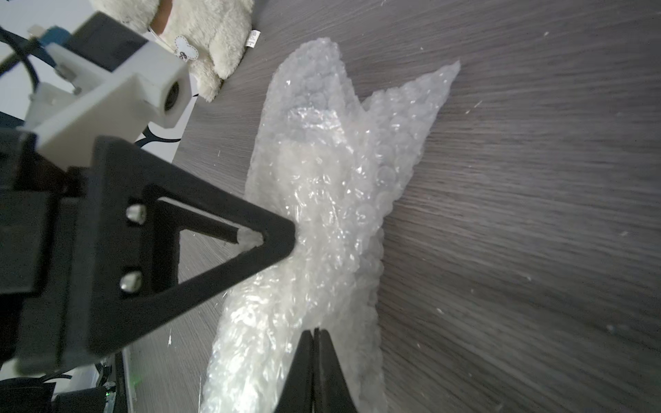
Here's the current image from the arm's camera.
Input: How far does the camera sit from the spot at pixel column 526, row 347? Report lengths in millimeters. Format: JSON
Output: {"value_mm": 89}
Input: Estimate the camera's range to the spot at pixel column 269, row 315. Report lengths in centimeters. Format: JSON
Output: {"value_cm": 11.5}
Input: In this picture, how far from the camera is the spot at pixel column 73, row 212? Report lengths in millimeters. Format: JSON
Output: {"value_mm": 75}
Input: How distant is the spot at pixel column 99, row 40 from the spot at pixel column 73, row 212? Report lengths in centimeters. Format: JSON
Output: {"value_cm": 8.0}
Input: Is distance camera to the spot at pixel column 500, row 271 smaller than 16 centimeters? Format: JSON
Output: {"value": true}
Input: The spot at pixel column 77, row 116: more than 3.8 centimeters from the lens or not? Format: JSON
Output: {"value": true}
